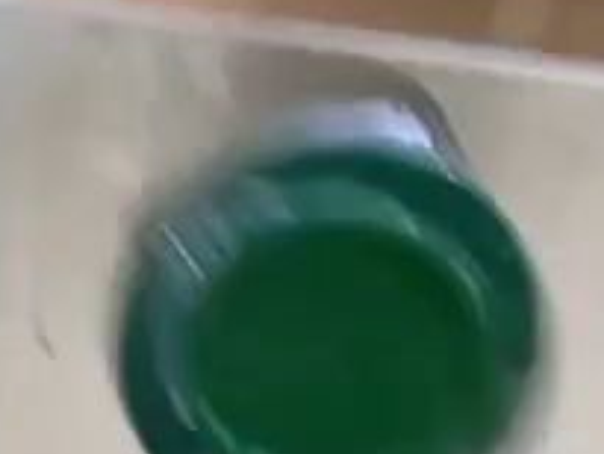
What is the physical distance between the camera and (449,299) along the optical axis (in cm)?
9.3

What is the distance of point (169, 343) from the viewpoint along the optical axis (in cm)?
9.5

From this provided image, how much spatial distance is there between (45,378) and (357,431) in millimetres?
133

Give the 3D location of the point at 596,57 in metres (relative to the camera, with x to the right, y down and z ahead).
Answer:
(0.060, -0.034, 0.195)

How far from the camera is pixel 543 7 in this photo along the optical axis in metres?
0.194

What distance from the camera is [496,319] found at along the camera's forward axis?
9.5cm

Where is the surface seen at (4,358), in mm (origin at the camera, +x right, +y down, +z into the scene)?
(-64, 29, 208)

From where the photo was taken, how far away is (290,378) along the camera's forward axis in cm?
9.5

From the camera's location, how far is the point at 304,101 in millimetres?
197

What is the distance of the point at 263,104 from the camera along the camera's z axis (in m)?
0.197

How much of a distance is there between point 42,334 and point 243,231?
0.429 feet

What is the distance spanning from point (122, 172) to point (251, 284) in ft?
0.372

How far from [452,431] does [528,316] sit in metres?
0.014

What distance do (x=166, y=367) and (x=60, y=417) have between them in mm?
129

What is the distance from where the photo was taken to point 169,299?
0.094m

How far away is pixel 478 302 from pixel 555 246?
0.113 meters

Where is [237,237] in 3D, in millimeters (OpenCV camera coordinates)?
(-6, 1, 92)

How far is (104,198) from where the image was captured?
202 millimetres
